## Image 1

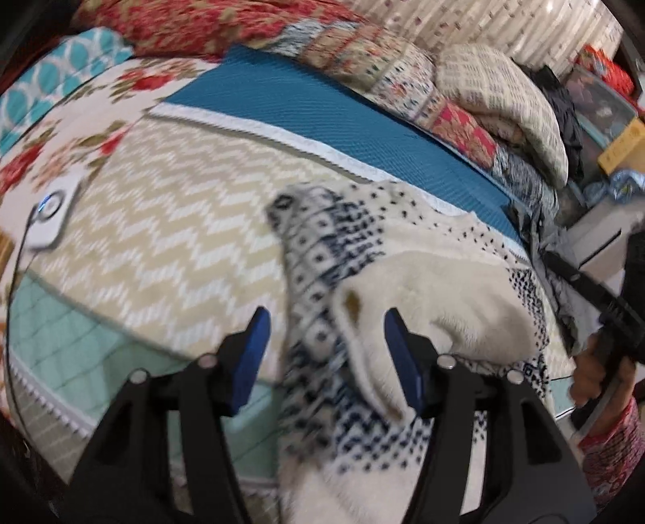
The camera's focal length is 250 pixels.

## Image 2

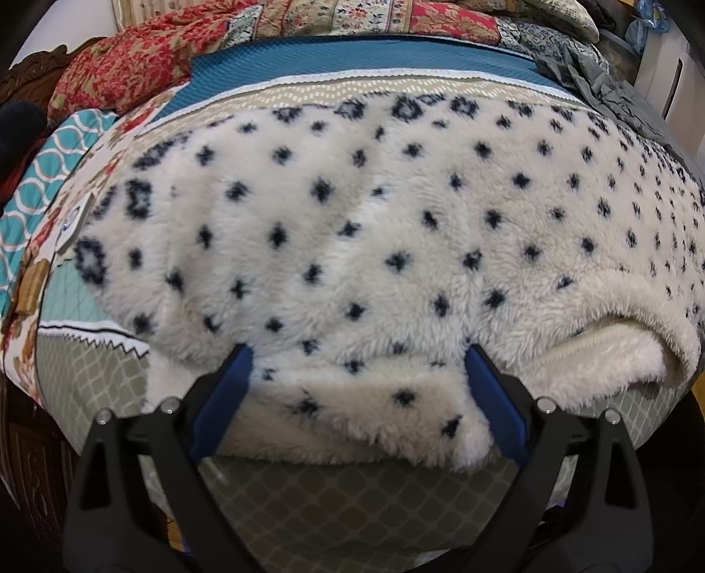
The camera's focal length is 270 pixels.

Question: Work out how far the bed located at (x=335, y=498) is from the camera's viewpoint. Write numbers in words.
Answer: eight centimetres

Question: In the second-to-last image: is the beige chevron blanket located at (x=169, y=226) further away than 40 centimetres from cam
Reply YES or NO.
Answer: NO

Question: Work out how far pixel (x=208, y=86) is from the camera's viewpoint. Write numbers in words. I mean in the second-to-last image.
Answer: thirty-four centimetres

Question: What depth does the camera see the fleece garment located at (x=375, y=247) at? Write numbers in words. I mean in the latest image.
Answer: ten centimetres

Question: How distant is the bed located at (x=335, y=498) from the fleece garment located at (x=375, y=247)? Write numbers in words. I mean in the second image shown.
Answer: ten centimetres

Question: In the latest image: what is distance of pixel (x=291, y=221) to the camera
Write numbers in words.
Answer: ten centimetres

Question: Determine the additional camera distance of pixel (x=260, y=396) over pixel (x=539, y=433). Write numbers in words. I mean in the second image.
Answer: four centimetres

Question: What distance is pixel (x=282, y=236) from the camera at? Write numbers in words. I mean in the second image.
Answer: ten centimetres

